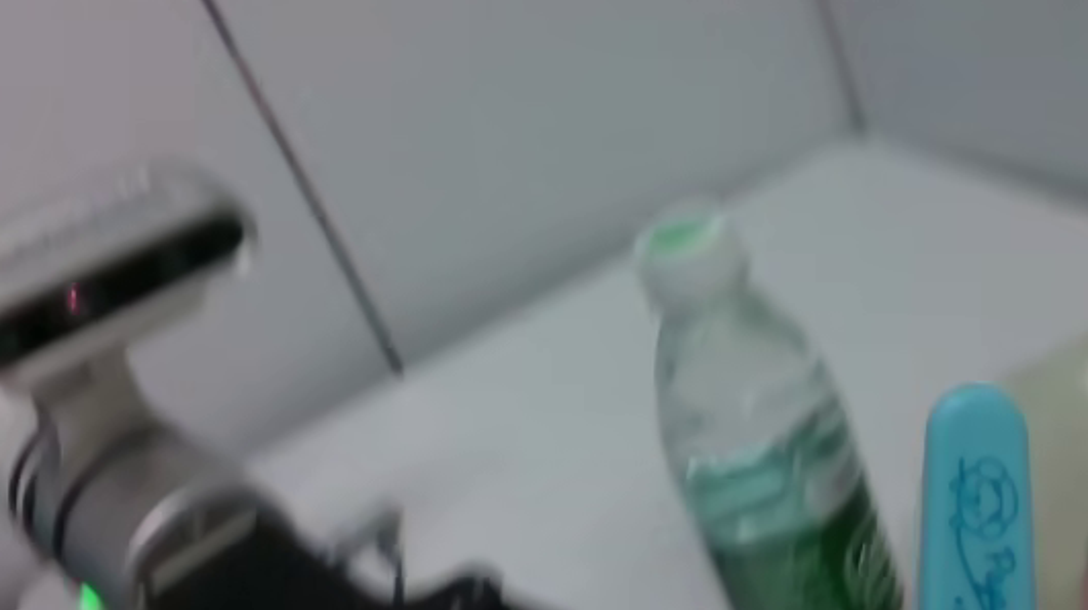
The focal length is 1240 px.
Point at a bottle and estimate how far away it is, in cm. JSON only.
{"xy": [777, 516], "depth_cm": 38.6}
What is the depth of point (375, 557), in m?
0.614
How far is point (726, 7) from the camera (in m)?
0.823
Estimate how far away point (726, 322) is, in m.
0.375
